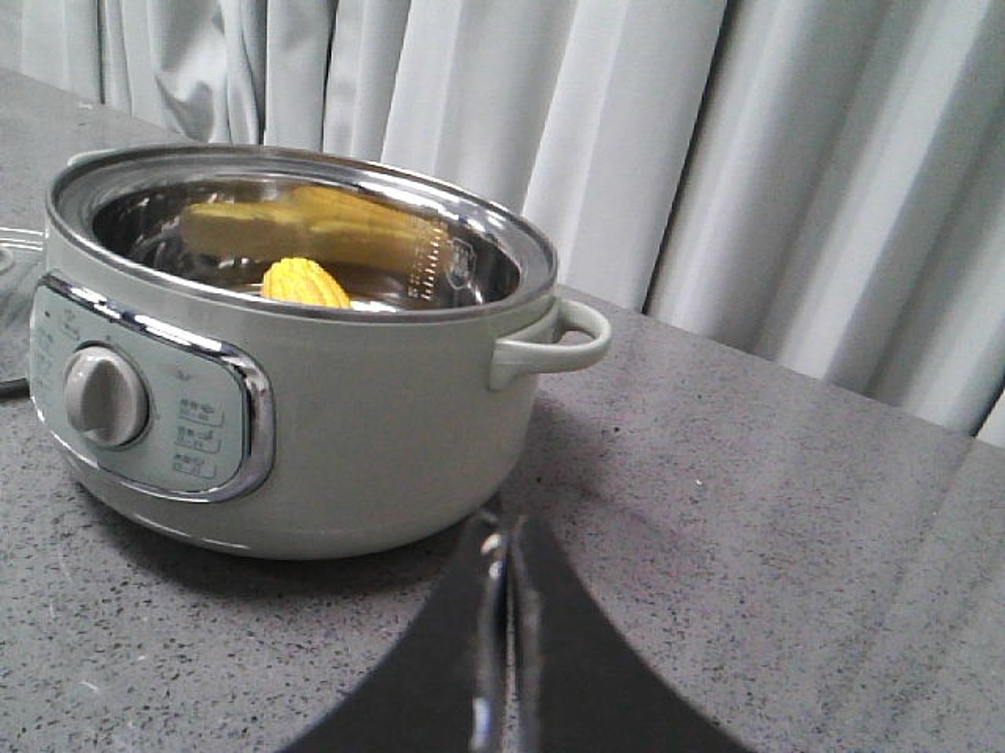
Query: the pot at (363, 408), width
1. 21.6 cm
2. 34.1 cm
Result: 1.
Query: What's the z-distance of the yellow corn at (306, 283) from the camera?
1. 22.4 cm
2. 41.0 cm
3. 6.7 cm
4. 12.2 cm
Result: 2.
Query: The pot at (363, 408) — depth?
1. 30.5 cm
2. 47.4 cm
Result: 1.
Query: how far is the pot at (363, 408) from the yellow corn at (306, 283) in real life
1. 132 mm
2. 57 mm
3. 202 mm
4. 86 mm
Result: 1.
